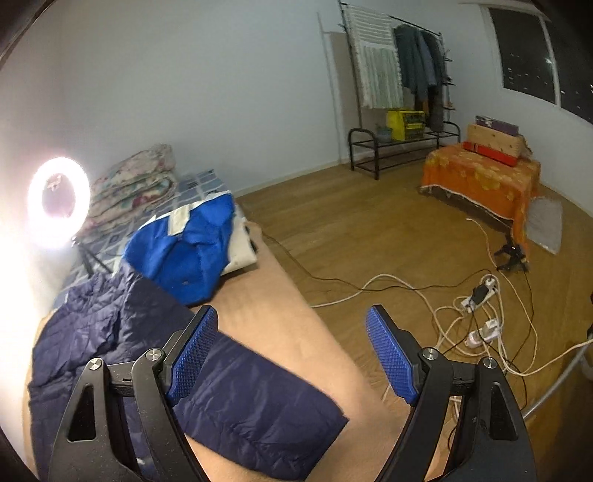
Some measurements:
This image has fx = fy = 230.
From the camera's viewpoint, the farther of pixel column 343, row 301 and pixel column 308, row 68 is pixel column 308, row 68.
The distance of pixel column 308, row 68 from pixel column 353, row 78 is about 0.50 m.
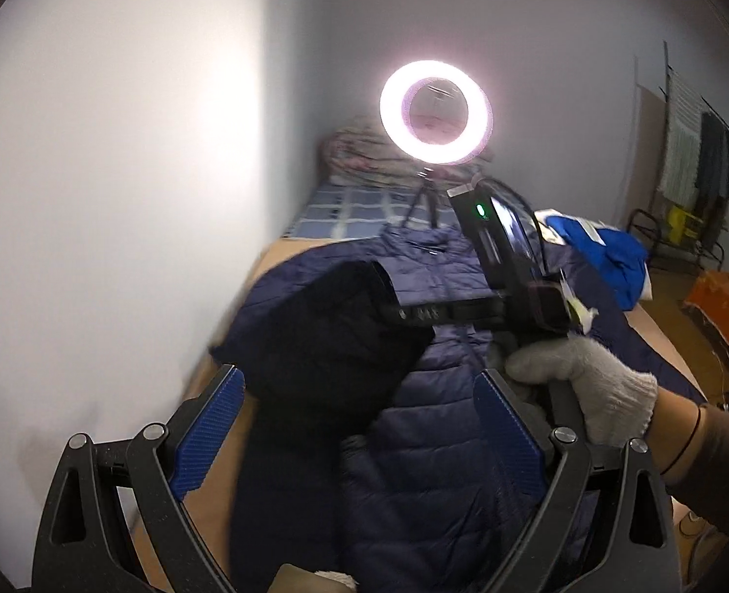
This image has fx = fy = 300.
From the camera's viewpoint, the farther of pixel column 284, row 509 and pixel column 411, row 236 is pixel column 411, row 236.
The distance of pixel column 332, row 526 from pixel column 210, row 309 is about 0.37 m.
